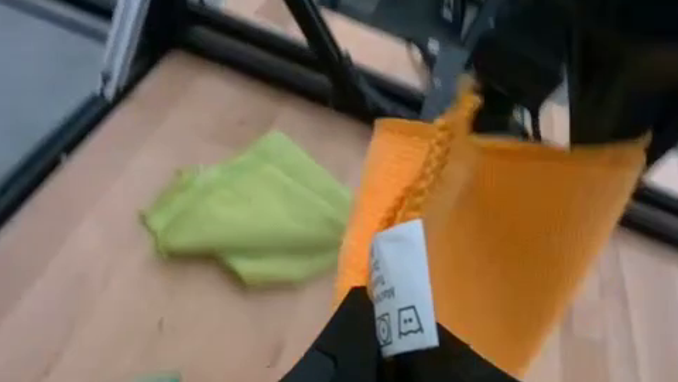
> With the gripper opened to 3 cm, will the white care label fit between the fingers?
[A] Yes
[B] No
[A] Yes
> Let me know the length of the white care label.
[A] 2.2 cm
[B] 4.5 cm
[A] 2.2 cm
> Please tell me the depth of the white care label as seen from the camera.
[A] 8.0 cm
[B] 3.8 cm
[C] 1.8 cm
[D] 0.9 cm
[A] 8.0 cm
